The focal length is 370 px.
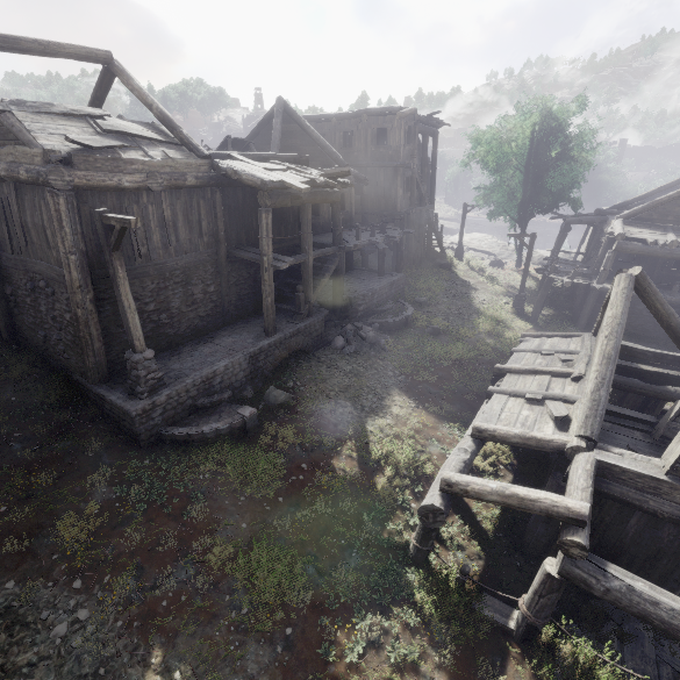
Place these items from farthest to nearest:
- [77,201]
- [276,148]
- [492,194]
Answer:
[492,194]
[276,148]
[77,201]

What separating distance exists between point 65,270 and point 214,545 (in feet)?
25.4

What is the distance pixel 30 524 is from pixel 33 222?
7524 millimetres

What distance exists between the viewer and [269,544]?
8.21 meters

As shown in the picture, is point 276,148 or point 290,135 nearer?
point 276,148

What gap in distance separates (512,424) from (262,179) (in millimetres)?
10120

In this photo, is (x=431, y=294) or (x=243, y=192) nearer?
(x=243, y=192)

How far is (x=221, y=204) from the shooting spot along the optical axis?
43.1ft

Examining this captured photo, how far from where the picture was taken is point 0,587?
6.57m

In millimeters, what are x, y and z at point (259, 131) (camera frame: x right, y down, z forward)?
(-4663, -12037, 21664)

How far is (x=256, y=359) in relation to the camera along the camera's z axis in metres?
12.7

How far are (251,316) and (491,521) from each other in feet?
37.0

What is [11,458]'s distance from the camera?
8885 mm

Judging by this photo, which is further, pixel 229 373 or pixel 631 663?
pixel 229 373

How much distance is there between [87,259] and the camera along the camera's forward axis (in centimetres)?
996

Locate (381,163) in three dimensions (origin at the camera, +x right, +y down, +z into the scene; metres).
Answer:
(2.58, -10.97, 23.35)

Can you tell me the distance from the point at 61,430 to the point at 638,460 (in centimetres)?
1382

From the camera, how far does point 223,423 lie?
10310mm

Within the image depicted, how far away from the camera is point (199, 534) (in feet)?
26.7

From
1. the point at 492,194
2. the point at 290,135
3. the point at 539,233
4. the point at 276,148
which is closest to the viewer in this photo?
the point at 276,148

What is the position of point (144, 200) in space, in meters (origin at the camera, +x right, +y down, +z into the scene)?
(-5.77, -4.11, 10.94)

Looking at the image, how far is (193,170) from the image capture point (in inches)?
474

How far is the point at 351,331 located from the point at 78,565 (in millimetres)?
12063
